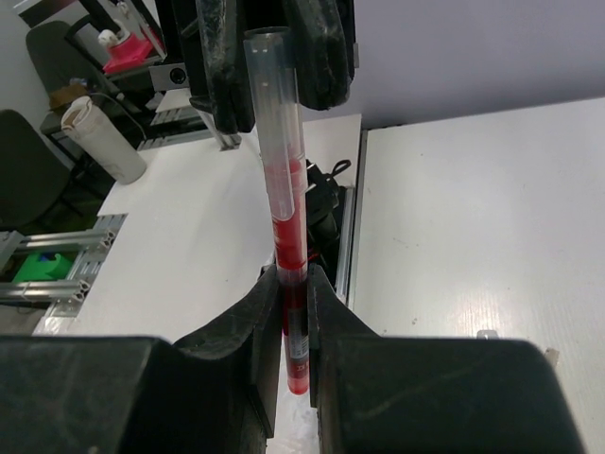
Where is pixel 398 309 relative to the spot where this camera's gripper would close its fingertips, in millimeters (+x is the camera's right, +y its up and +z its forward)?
(125, -97, 353)

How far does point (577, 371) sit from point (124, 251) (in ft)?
2.491

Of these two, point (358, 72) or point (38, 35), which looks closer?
point (358, 72)

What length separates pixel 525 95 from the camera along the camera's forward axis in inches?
26.09

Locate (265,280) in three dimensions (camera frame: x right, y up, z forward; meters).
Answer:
(-0.015, -0.018, 0.122)

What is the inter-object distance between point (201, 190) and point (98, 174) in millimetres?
2125

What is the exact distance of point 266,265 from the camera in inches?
24.25

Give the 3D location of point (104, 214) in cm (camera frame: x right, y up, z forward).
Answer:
(-47.3, 2.3, 84.4)

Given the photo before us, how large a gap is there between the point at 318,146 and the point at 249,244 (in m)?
0.244

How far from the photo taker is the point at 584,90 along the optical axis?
2.097 ft

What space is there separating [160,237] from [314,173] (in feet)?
1.309

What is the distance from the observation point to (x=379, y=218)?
602 millimetres

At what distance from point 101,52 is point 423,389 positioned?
7.304 feet

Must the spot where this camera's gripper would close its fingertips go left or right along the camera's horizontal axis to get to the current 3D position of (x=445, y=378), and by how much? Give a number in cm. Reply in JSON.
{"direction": "right", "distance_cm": 1.8}

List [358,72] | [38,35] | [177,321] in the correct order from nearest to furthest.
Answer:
[177,321], [358,72], [38,35]

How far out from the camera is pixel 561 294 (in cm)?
44.9

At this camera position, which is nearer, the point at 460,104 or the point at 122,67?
the point at 460,104

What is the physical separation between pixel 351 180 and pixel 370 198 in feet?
0.177

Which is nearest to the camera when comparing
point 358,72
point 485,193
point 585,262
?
point 585,262

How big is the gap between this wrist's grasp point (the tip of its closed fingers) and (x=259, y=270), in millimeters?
475

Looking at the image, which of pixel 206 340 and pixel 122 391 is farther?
pixel 206 340

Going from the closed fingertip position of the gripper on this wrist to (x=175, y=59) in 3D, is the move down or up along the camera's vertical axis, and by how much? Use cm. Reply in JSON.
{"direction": "up", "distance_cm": 9.3}

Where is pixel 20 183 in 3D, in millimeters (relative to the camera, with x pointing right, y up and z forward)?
(-1308, 186, 1651)

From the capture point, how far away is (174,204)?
0.783 m

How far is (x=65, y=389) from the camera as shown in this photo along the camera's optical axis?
31 millimetres

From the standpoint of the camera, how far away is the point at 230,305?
1.945ft

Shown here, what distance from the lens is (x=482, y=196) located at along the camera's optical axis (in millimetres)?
566
